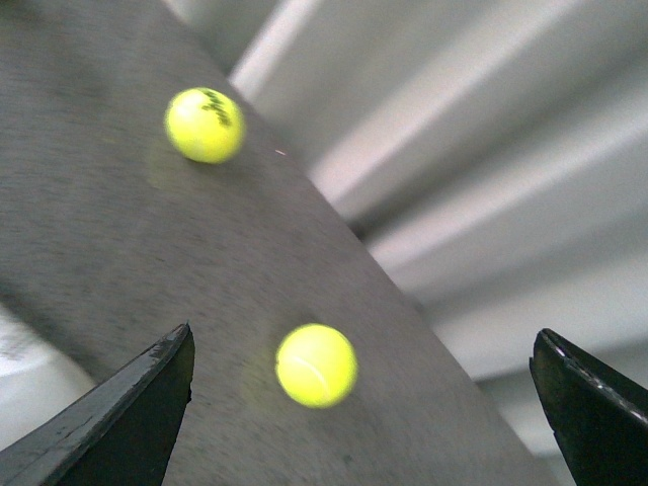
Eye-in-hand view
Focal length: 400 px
how far apart point [599, 148] and point [97, 380]
[centimeters] -> 43.5 centimeters
If I'm looking through this camera, how far away is point [113, 316] (centimeters)? -> 29.8 centimeters
How far is it from point [192, 428] over to point [125, 134] (centimeters)? -> 26.6 centimeters
Compute the depth of point [125, 134] in camera coordinates. [centimeters] -> 37.2 centimeters
Find the depth of point [97, 380]. [centimeters] -> 27.2 centimeters
How far does the camera sit from point [292, 363] (centimeters)? -> 32.9 centimeters
In this image, which is closer: point [363, 133] or point [599, 148]? -> Point [599, 148]
What depth would a depth sensor at the camera report for point [192, 428] (centimeters)? -> 29.6 centimeters
